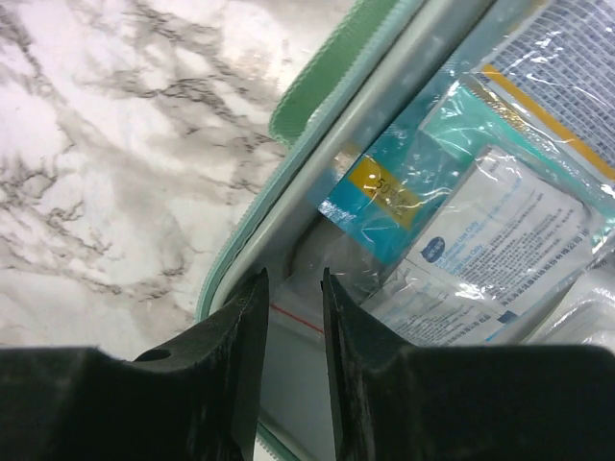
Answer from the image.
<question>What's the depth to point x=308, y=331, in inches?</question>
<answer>7.4 inches</answer>
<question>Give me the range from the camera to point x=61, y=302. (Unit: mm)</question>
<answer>258 millimetres</answer>
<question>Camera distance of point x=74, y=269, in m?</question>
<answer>0.248 metres</answer>
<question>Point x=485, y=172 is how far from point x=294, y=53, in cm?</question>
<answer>10.9 centimetres</answer>
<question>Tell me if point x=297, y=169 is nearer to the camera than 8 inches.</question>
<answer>Yep</answer>
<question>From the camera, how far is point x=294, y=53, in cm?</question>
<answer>18.0 centimetres</answer>
